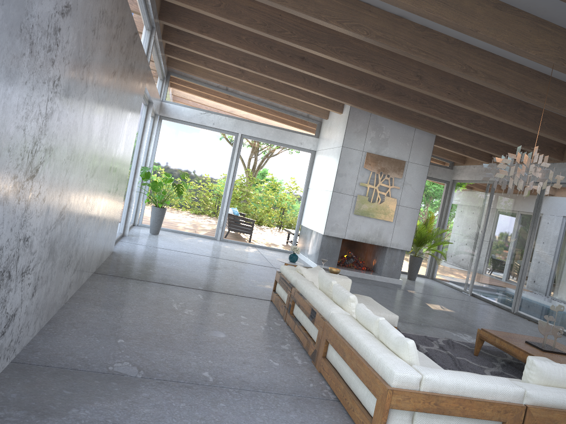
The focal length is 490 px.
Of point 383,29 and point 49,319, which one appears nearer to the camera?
point 49,319

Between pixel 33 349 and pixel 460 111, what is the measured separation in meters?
7.84

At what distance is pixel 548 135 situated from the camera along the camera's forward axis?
7.93 m

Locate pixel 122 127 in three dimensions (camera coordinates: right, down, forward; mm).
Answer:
(-2011, -1063, 6139)

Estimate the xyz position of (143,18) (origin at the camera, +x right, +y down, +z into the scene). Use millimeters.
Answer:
(-1918, -2662, 6735)

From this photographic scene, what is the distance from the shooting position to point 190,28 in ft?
25.8

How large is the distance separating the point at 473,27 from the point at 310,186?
7427mm

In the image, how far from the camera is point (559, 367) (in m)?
3.48

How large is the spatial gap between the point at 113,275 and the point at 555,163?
834 centimetres

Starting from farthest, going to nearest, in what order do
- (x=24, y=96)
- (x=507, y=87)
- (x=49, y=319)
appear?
(x=507, y=87)
(x=49, y=319)
(x=24, y=96)

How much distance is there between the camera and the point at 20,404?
2734mm

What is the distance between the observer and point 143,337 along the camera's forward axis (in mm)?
4202

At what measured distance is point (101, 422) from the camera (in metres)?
2.73

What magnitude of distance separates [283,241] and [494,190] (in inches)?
203

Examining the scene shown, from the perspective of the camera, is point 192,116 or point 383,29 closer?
point 383,29

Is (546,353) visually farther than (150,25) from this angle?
No

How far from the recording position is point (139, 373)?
347 cm

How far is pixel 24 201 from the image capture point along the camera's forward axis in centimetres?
286

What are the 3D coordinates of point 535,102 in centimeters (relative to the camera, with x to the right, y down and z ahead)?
(339, -147, 658)

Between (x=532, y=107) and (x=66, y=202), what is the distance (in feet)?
23.4

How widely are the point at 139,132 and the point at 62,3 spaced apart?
6.60 metres

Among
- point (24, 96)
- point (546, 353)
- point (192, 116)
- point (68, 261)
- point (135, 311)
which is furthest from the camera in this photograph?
point (192, 116)

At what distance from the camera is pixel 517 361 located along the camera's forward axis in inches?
238
